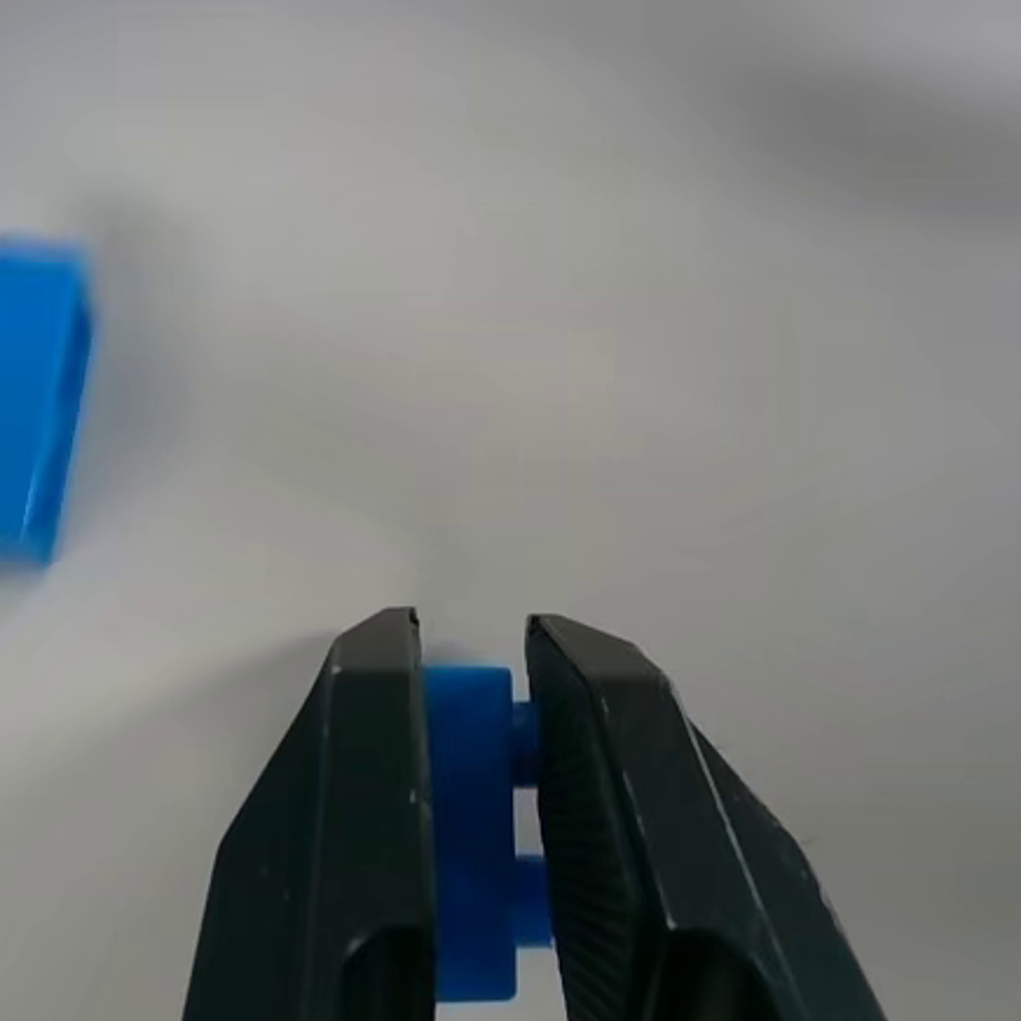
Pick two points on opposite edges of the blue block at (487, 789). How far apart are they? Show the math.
Physical size ≈ 3.2 cm
Opposite edges: (482, 666), (496, 1001)
Apparent size = sqrt((496 - 482)^2 + (1001 - 666)^2) = 335 px
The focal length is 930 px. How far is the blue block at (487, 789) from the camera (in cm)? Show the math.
Distance = focal length * physical size / apparent size = 930 * 3.2 / 335 = 8.9 cm
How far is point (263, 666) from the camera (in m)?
0.106
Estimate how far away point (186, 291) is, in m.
0.118
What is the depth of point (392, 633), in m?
0.091
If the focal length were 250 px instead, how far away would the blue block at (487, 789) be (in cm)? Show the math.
Distance = focal length * physical size / apparent size = 250 * 3.2 / 335 = 2.4 cm
